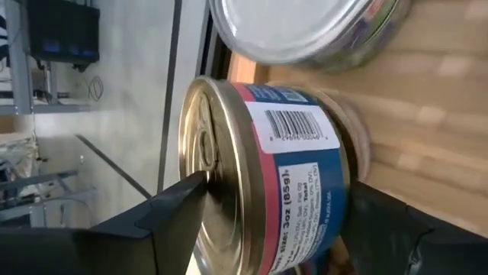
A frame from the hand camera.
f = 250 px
(1) Along the gripper's own up/down axis, how far is the grey-topped can at pixel [297, 30] from the gripper's pointing line?
1) up 2.5 inches
2) down 2.5 inches
Solution: 1
(2) What's the range from the camera to the grey-topped can at pixel [297, 30]?
1) 0.9 inches
2) 1.9 inches
3) 3.9 inches
4) 8.2 inches
Solution: 3
(3) Please report the left/right offset of the grey-topped can at pixel [297, 30] from the gripper. (Unit: inches)
Solution: Right 0.4 inches
